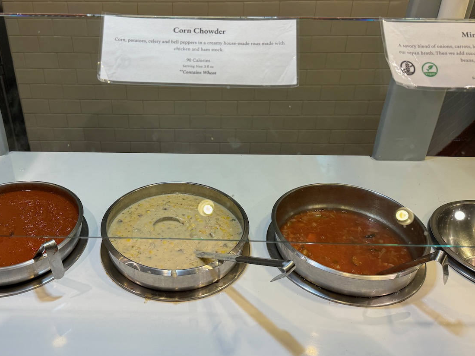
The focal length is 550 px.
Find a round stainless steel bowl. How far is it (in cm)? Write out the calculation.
Location: (358, 205)
Edge pixels: (273, 206), (420, 266)
Size in the image = √((420 − 273)² + (266 − 206)²) = 159 px
Physical size ≈ 29.6 cm
Depth = focal length × physical size / size in the image = 550 × 29.6 / 159 = 102.4 cm
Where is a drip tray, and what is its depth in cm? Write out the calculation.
Location: (341, 296)
Edge pixels: (269, 254), (411, 296)
Size in the image = √((411 − 269)² + (296 − 254)²) = 148 px
Physical size ≈ 27.6 cm
Depth = focal length × physical size / size in the image = 550 × 27.6 / 148 = 102.6 cm
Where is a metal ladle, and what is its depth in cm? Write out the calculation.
Location: (253, 262)
Edge pixels: (194, 251), (294, 269)
Size in the image = √((294 − 194)² + (269 − 251)²) = 102 px
Physical size ≈ 18.0 cm
Depth = focal length × physical size / size in the image = 550 × 18.0 / 102 = 97.1 cm
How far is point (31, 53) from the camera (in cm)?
104.0
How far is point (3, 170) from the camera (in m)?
1.116
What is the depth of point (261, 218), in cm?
106.8
